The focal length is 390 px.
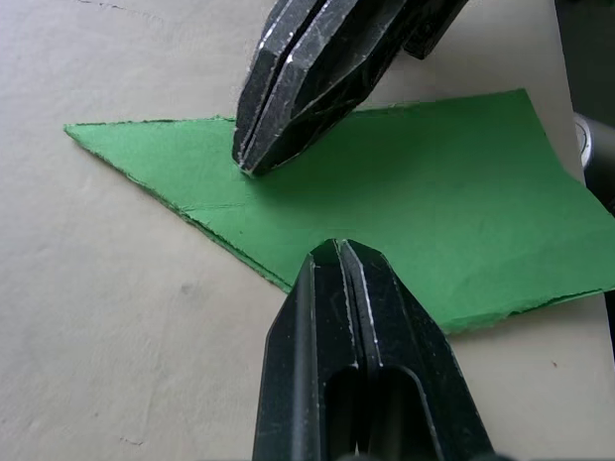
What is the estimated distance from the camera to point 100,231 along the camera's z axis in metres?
0.101

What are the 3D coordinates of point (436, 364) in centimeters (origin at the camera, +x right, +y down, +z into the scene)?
(2.0, 2.1, 6.0)

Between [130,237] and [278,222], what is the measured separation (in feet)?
0.126

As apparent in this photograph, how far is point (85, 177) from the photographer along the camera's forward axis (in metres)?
0.106

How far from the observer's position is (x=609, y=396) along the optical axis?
101mm

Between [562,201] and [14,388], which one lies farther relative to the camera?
[562,201]

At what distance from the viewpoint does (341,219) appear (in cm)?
10.8

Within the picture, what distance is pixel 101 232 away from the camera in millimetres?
101

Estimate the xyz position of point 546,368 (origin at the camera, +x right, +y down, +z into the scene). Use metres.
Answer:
(0.063, 0.036, 0.102)

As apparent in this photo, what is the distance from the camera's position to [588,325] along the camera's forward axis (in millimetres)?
106

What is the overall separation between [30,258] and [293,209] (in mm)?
67

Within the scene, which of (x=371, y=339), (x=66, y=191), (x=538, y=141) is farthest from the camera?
(x=538, y=141)

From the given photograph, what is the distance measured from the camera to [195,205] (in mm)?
106

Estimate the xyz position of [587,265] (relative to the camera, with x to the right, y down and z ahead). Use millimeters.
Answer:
(79, 10, 109)

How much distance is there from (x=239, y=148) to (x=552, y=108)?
4.65 inches

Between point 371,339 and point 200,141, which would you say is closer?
point 371,339

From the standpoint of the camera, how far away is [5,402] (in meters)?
0.082

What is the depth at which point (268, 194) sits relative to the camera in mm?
109

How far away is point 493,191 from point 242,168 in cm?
7.6

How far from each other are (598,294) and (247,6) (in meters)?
0.152

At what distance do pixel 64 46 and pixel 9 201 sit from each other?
5.8 cm

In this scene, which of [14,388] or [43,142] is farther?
[43,142]

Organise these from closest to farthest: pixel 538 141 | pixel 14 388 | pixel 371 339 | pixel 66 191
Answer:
pixel 371 339
pixel 14 388
pixel 66 191
pixel 538 141
